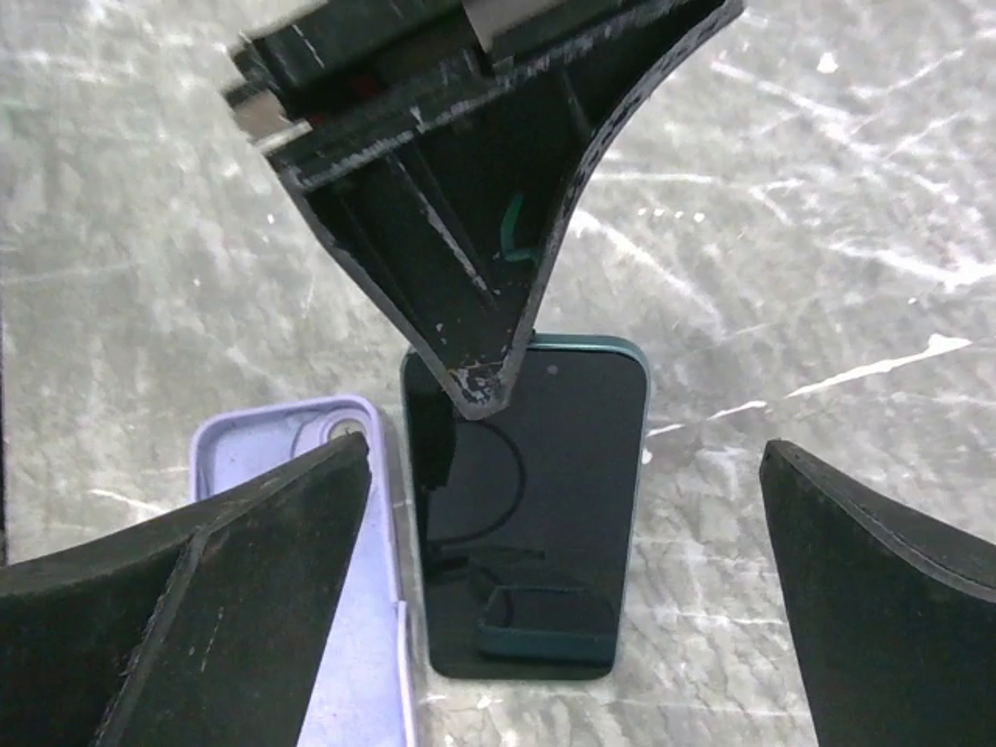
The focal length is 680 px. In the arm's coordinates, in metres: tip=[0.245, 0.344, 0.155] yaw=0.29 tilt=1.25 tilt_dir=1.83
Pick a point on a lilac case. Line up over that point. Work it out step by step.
Lilac case: at (248, 442)
Going straight down, the gripper lands at: (550, 512)
Gap right in the picture ≈ -0.124 m
Gap up in the picture ≈ 0.038 m
Picture right, in the arm's axes = (cos(yaw), sin(yaw)) = (cos(0.29), sin(0.29)) = (0.958, 0.286)
Picture up, in the arm's axes = (-sin(yaw), cos(yaw)) = (-0.286, 0.958)
Move = gap right × picture right + gap up × picture up = -0.124 × (0.958, 0.286) + 0.038 × (-0.286, 0.958) = (-0.130, 0.001) m
Target = tip + move = (0.245, 0.344) + (-0.130, 0.001) = (0.115, 0.345) m
Length of the move = √((-0.130)² + 0.001²) = 0.130 m
Already lined up (within 0.02 m)? 0.130 ≥ 0.02, so no
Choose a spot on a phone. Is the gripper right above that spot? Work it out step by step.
Phone: at (528, 473)
Going straight down, the gripper lands at: (550, 512)
Gap right in the picture ≈ -0.007 m
Gap up in the picture ≈ 0.011 m
Picture right, in the arm's axes = (cos(yaw), sin(yaw)) = (cos(0.29), sin(0.29)) = (0.958, 0.286)
Picture up, in the arm's axes = (-sin(yaw), cos(yaw)) = (-0.286, 0.958)
Move = gap right × picture right + gap up × picture up = -0.007 × (0.958, 0.286) + 0.011 × (-0.286, 0.958) = (-0.010, 0.009) m
Target = tip + move = (0.245, 0.344) + (-0.010, 0.009) = (0.235, 0.353) m
Length of the move = √((-0.010)² + 0.009²) = 0.013 m
Lined up (within 0.02 m)? 0.013 < 0.02, so yes
